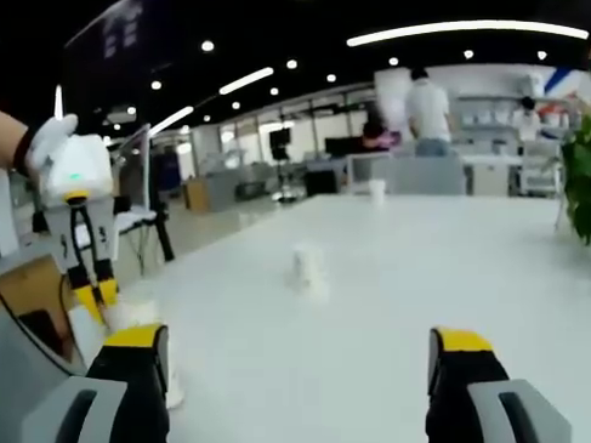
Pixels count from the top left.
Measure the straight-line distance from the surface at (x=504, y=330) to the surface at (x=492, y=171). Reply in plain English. 255.4 cm
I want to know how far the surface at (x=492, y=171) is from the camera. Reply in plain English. Somewhere near 201.9 cm.
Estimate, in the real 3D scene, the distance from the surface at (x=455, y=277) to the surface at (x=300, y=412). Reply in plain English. Roughly 35.3 cm.
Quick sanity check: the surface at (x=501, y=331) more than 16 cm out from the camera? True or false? True.
